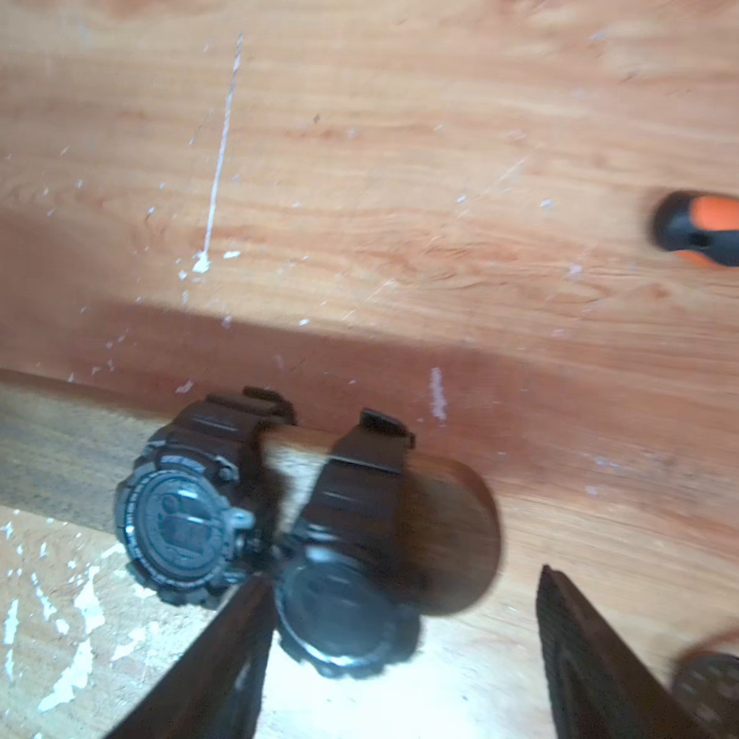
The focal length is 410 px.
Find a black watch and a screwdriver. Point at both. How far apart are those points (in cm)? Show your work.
Black watch: pixel (196, 504), depth ≈ 13.7 cm
Screwdriver: pixel (722, 232), depth ≈ 20.5 cm
Gap in the image plane ≈ 24.9 cm
Depth gap = 20.5 − 13.7 = 6.8 cm
Total distance = √(gap in the image plane² + depth gap²) = √(24.9² + 6.8²) = 25.8 cm
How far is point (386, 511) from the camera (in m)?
0.130
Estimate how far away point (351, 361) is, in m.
0.245
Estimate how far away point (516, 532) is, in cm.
21.4
